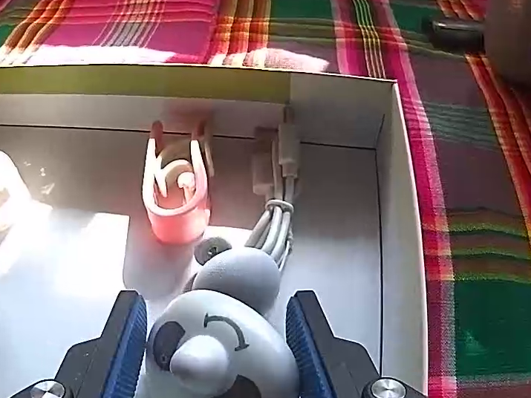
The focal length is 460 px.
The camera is 13.3 cm above the table.
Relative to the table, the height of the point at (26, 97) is 2.1 cm.
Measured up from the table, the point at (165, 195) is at 1.6 cm.
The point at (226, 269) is 2.5 cm above the table.
